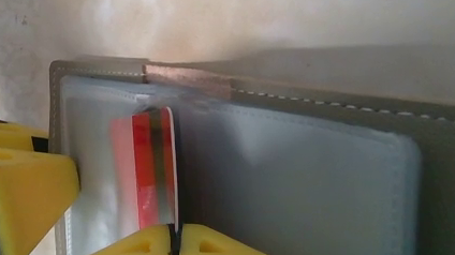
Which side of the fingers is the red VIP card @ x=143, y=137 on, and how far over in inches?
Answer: left: 0.4 inches
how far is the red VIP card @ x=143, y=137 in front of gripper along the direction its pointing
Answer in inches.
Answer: ~1.1 inches
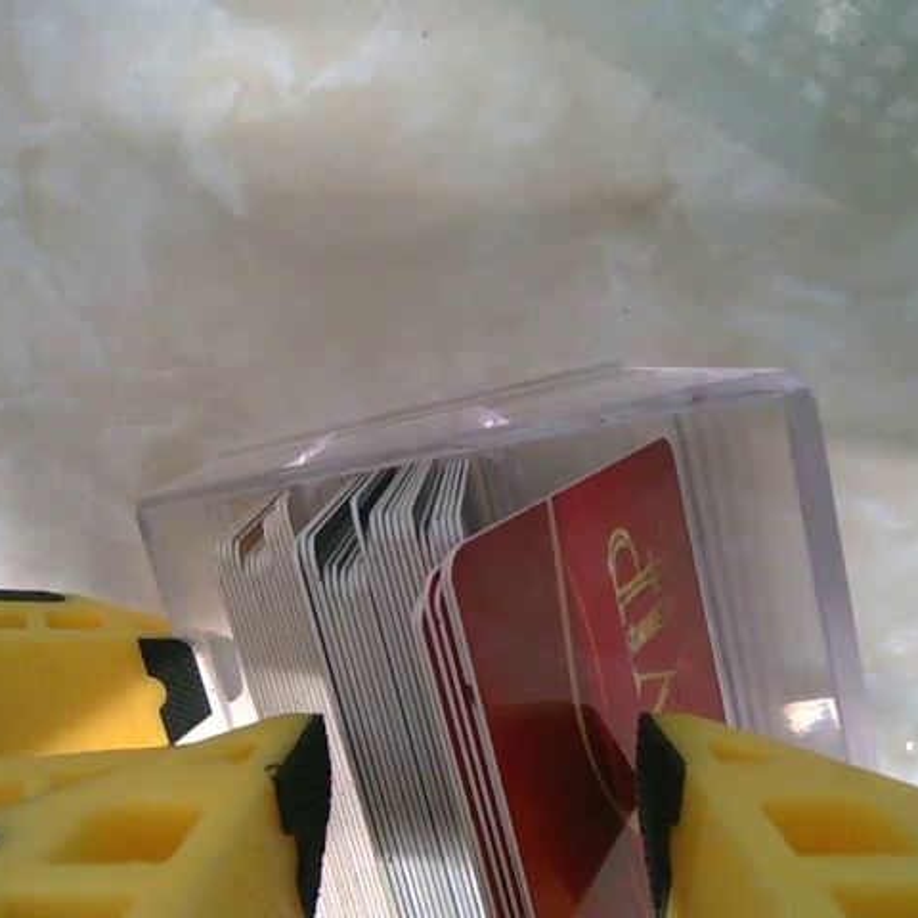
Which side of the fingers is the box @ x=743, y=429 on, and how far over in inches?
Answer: right: 1.9 inches
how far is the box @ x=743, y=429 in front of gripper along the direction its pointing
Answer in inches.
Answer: ~2.3 inches
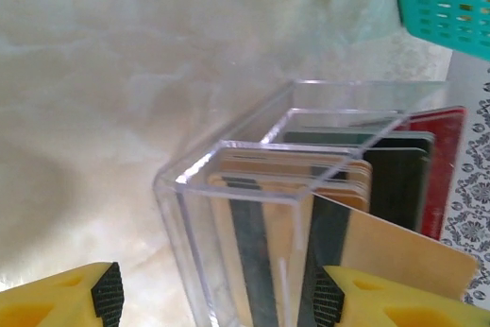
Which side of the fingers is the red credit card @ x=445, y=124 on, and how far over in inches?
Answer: right: 3.9 inches
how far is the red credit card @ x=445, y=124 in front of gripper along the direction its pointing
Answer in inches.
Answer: ~3.1 inches
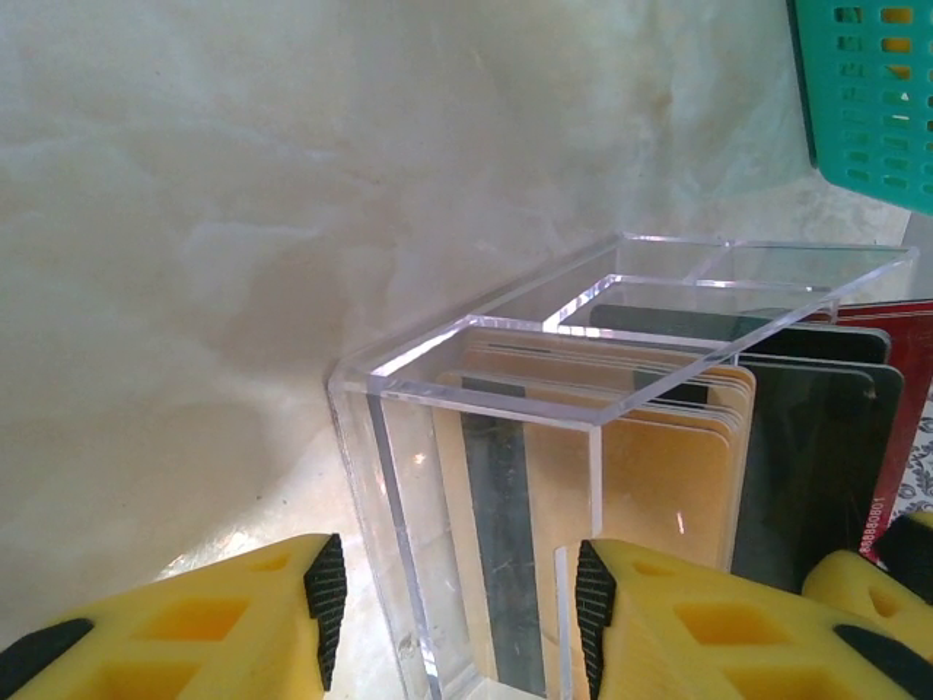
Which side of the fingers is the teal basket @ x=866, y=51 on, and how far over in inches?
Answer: right: 5.1 inches
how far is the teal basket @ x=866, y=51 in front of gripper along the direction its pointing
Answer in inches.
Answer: ~5.5 inches
